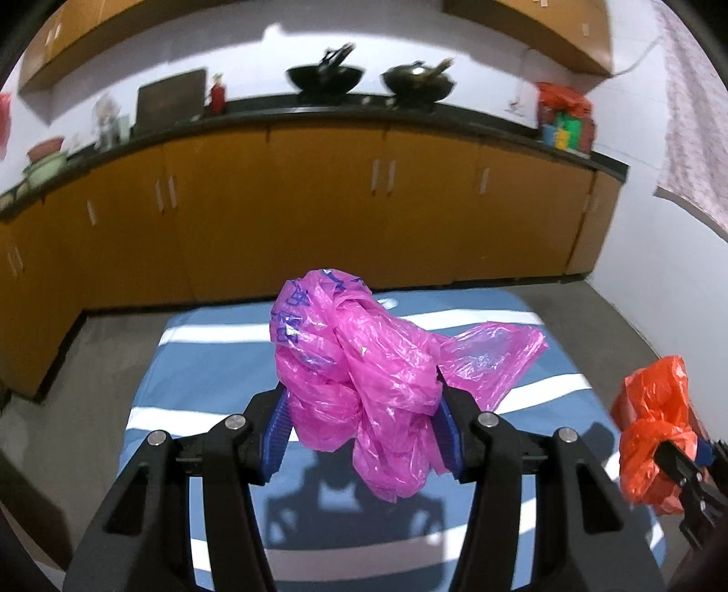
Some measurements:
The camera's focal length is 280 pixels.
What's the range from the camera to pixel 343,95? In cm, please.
About 93.1 cm.
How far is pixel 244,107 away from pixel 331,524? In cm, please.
About 152.5 cm.
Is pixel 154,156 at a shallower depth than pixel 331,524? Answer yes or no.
No.
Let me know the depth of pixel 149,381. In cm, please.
About 24.9 cm.
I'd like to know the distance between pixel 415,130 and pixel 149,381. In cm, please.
About 97.2 cm.
